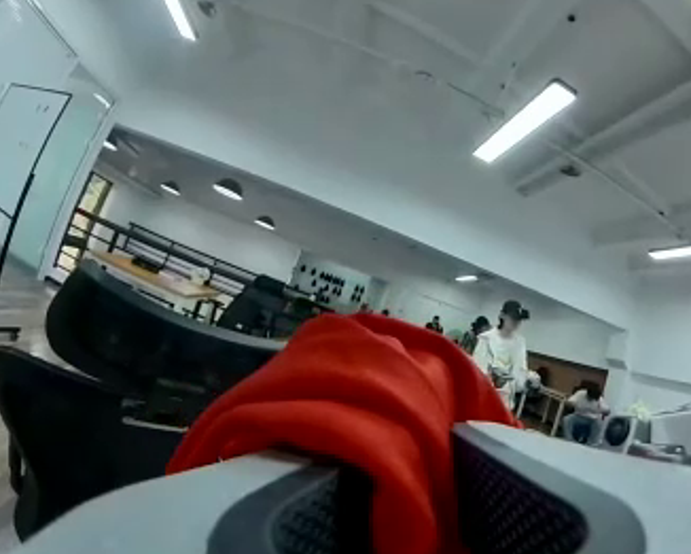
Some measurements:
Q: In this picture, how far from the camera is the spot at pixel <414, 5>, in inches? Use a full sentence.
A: From where the picture was taken, the spot at pixel <414, 5> is about 94.9 in away.
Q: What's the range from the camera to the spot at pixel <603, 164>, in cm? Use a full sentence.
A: Looking through the camera, the spot at pixel <603, 164> is about 276.4 cm away.
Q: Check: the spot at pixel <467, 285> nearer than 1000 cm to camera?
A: Yes
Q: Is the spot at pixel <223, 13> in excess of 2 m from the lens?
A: Yes
